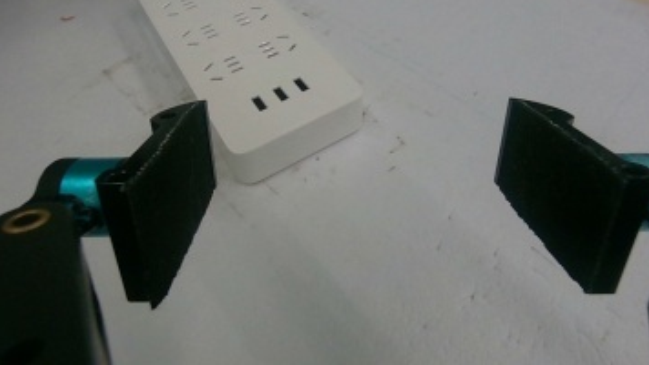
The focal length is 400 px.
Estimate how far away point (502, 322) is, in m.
0.18
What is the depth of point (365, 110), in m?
0.26
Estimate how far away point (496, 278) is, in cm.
19.1
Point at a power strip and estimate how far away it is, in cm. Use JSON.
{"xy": [279, 93], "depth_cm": 23.3}
